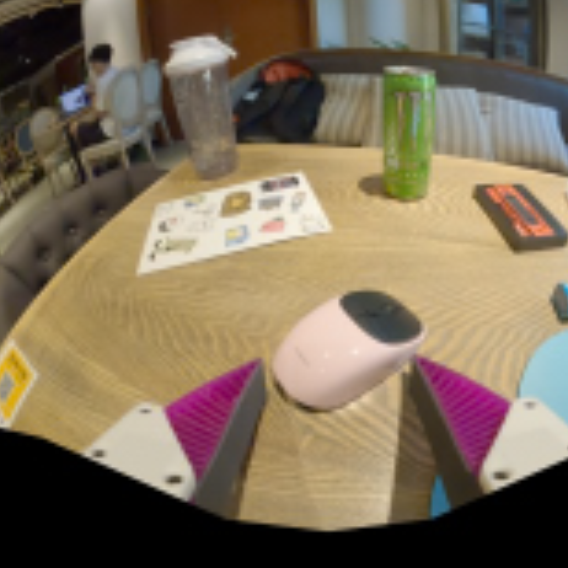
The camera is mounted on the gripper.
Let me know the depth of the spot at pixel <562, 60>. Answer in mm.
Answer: 1111
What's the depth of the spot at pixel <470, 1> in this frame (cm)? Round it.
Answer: 129
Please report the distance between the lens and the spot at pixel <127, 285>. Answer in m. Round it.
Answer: 0.31
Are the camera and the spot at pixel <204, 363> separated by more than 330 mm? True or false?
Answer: False
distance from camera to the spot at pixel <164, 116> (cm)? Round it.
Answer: 315
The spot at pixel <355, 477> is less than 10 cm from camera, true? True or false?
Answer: False
